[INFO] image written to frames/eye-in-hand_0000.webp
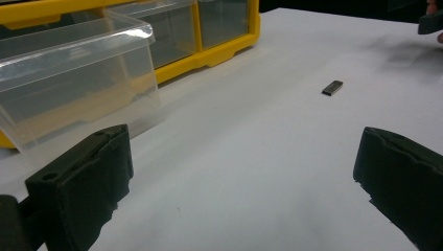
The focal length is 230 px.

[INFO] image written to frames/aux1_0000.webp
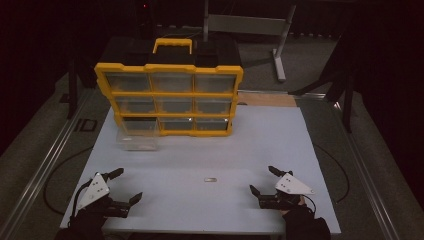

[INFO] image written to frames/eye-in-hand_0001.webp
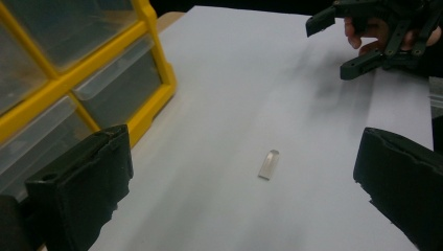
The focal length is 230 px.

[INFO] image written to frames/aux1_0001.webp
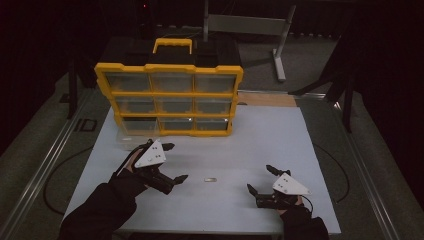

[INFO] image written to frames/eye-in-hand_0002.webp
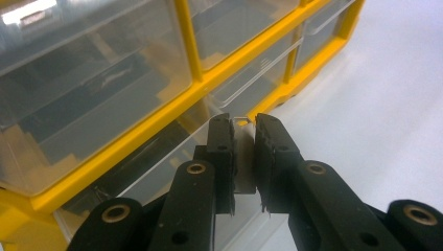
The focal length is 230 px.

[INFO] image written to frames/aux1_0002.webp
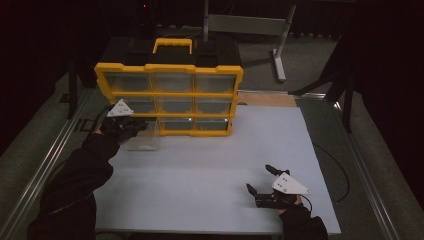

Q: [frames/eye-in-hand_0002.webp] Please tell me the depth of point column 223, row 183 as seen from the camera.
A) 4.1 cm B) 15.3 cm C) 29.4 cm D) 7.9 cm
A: D
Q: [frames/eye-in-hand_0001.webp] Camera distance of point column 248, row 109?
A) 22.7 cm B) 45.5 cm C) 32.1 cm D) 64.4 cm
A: C
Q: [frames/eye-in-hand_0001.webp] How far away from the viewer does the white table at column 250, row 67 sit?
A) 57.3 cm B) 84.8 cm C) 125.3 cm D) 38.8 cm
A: D
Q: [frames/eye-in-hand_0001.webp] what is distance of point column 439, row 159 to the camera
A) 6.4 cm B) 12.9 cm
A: A
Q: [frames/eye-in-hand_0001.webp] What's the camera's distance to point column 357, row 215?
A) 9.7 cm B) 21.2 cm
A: B
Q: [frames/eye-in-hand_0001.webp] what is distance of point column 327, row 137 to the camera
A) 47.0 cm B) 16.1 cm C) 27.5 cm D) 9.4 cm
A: C
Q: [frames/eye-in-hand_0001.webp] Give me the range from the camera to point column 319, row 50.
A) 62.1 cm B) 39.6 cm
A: B
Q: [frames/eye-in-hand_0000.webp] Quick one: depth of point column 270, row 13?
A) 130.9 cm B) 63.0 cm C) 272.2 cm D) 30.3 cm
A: B
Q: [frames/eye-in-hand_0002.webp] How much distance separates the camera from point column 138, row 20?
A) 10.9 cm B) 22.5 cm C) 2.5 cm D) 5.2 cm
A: A
